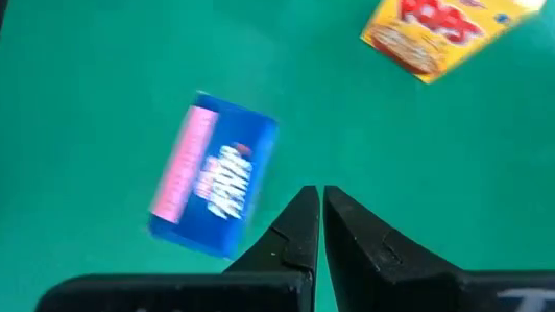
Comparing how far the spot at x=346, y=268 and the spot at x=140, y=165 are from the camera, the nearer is the spot at x=346, y=268.
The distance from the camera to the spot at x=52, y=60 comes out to 28.8 cm.
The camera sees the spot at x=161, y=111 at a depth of 28.6 cm.
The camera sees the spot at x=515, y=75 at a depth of 29.8 cm.
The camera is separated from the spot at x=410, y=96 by 29.3 cm.
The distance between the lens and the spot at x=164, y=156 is 28.2 cm.
